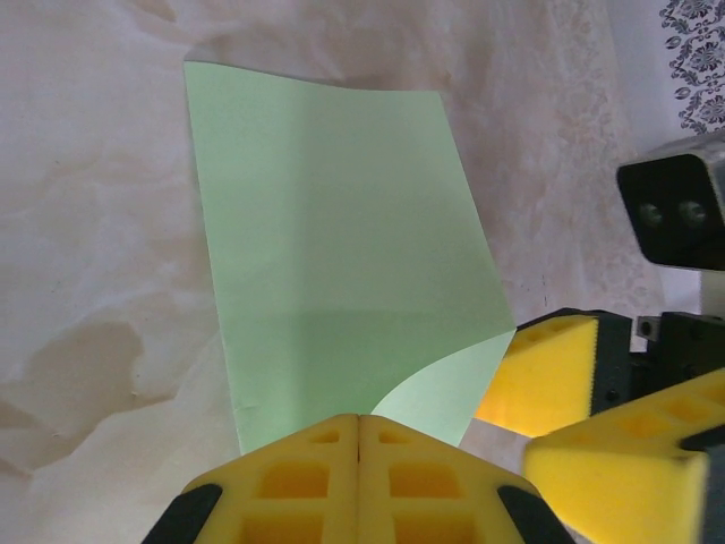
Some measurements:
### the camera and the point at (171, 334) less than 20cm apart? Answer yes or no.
Yes

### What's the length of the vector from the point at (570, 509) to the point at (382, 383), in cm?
5.9cm

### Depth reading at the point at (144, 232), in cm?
12.1cm

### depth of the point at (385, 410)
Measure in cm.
13.9cm

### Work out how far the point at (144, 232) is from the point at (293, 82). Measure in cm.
8.1cm

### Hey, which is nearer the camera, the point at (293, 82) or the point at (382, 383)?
The point at (382, 383)

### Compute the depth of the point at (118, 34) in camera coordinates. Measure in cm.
12.1cm

